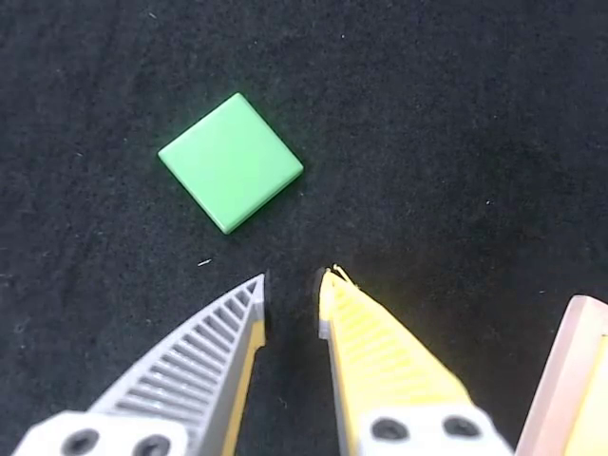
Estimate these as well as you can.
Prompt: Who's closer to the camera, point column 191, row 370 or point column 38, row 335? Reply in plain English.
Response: In the depth comparison of point column 191, row 370 and point column 38, row 335, the closer one is point column 191, row 370.

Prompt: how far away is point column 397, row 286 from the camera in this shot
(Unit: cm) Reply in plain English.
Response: Point column 397, row 286 appears at a camera distance of 14.7 centimetres.

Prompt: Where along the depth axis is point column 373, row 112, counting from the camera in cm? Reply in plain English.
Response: In camera coordinates, point column 373, row 112 has a depth of 15.4 centimetres.

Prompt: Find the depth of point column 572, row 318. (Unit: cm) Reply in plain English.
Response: In camera coordinates, point column 572, row 318 has a depth of 14.8 centimetres.

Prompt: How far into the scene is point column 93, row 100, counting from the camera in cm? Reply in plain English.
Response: The distance from the camera to point column 93, row 100 comes out to 14.6 centimetres.

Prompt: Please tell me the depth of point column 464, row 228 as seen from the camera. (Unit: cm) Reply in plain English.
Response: The range from the camera to point column 464, row 228 is 15.2 centimetres.

